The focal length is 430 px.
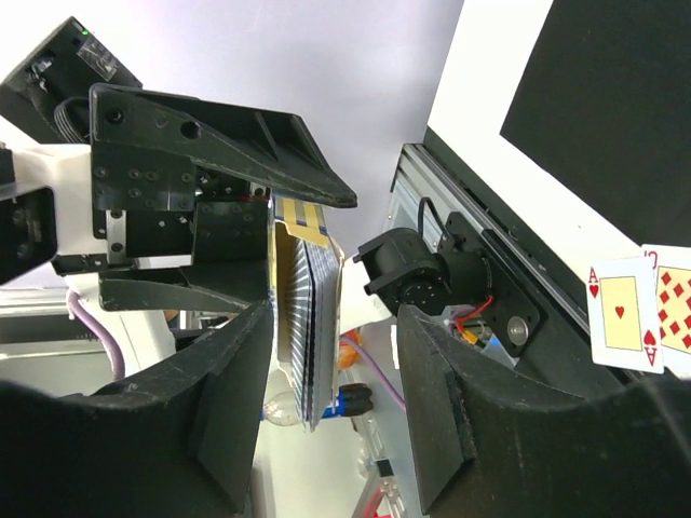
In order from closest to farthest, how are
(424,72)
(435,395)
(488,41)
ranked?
(435,395), (488,41), (424,72)

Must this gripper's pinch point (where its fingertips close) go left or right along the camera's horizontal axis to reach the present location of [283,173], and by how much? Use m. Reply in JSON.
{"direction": "left", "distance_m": 0.024}

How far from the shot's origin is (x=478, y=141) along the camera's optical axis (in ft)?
1.702

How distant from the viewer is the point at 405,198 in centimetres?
71.0

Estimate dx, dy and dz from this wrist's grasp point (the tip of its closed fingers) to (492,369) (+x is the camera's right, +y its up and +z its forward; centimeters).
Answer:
(3.4, -0.4, -6.2)

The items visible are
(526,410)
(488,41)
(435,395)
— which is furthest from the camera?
(488,41)

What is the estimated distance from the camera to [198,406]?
0.231 feet

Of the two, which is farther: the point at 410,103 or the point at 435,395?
the point at 410,103

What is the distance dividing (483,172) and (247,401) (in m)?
0.471

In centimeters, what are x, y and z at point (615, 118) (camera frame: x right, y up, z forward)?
(22.3, 11.4, 34.3)

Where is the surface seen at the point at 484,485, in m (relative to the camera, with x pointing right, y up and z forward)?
(0.022, -0.035, 0.065)

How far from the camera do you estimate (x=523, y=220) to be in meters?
0.450

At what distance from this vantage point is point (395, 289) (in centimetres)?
43.8

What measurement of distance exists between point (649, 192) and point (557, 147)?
0.104 meters

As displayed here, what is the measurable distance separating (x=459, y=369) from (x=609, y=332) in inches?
13.16

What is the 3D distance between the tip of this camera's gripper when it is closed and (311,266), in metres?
0.029

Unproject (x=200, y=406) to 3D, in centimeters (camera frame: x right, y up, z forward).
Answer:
(-2.4, -2.5, 7.2)

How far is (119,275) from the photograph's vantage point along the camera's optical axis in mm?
228

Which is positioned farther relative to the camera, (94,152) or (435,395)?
(94,152)

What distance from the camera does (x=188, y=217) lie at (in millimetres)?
238

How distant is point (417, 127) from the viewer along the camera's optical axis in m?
0.694

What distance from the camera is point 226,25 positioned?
0.532m

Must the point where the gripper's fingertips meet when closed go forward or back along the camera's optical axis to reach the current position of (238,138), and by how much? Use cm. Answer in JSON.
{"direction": "forward", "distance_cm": 7.0}

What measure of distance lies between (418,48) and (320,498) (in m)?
2.308

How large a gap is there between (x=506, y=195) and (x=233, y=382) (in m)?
0.443

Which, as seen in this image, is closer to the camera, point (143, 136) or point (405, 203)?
point (143, 136)

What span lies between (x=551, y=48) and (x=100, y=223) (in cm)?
41.9
